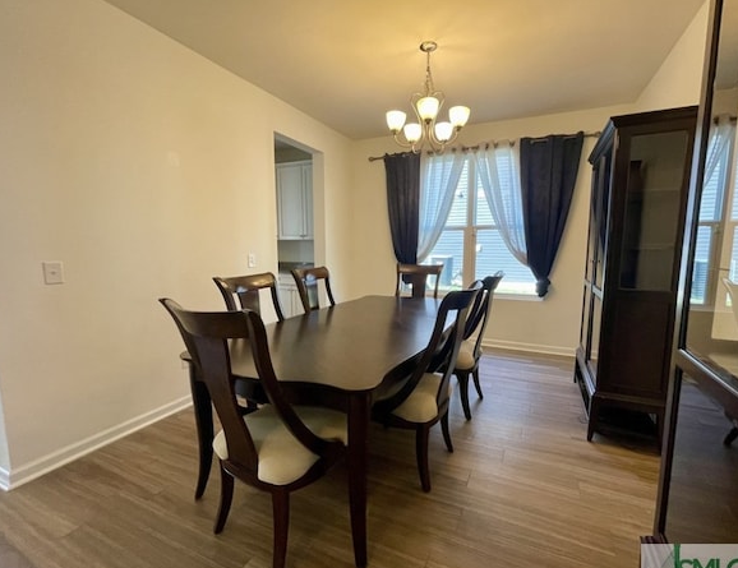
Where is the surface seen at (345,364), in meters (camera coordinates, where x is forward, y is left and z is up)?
(1.42, 0.09, -0.32)

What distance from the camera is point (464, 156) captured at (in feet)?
13.7

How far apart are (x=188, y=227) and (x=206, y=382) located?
6.00ft

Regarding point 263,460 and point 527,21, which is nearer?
point 263,460

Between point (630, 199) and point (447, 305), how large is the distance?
146 cm

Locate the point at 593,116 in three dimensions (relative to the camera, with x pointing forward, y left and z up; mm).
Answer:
(3620, -2283, 1699)

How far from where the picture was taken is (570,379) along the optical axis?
3.18 m

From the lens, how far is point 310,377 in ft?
4.21

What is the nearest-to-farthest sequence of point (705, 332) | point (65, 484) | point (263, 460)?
1. point (705, 332)
2. point (263, 460)
3. point (65, 484)

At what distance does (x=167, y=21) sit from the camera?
7.63 feet

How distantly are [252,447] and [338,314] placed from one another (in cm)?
123

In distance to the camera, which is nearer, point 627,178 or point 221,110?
point 627,178

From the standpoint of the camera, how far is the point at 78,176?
80.6 inches

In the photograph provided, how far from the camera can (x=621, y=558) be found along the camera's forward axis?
1363mm

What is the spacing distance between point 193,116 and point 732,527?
11.1 feet

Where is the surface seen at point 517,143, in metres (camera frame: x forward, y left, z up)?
(3.88, -1.62, 1.52)

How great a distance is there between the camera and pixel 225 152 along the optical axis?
296 cm

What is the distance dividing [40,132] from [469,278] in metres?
3.90

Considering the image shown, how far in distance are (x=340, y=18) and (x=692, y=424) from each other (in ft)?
8.63

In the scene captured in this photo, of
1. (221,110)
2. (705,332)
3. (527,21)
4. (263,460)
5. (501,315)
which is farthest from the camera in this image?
(501,315)

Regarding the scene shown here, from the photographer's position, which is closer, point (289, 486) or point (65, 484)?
point (289, 486)

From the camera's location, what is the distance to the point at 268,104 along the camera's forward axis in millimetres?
3392

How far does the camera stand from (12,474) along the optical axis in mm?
1829
